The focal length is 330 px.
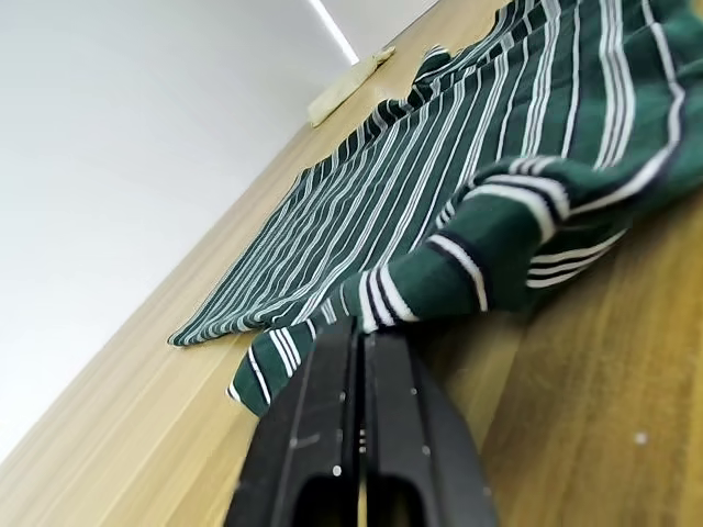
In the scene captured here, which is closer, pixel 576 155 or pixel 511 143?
pixel 576 155

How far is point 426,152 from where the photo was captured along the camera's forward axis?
23.5 cm

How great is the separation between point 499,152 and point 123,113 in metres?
0.654

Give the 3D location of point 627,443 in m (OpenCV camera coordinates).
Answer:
(0.061, 0.036, 0.075)

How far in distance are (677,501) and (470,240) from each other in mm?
66

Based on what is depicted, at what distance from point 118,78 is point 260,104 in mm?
269

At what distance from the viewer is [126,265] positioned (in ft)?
1.859

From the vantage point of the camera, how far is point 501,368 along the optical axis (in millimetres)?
103

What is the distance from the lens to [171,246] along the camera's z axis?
0.611m

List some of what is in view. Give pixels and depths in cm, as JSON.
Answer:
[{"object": "plain pale wall", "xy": [131, 131], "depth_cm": 57.3}]

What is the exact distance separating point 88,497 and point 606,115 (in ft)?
1.153

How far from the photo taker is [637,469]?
7.1 centimetres

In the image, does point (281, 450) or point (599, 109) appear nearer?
point (281, 450)

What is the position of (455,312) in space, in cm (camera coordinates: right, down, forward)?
(2.5, 0.7, 8.5)

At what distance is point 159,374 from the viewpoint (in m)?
0.299

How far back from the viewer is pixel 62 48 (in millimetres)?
503

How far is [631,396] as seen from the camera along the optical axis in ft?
0.262

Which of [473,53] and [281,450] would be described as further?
[473,53]
